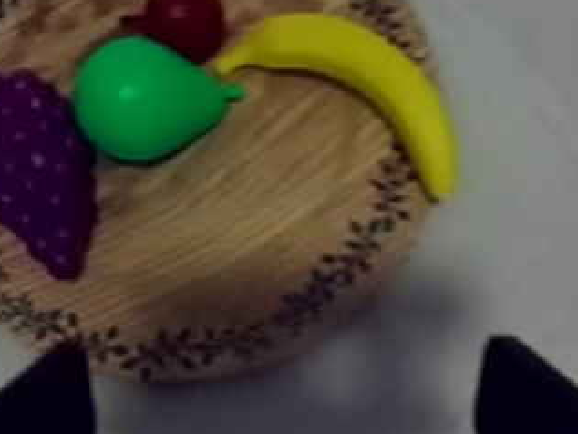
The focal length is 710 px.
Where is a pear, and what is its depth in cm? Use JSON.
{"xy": [146, 99], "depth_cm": 34.6}
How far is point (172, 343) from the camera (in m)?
0.350
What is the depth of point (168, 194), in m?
0.383
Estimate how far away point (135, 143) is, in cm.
34.8
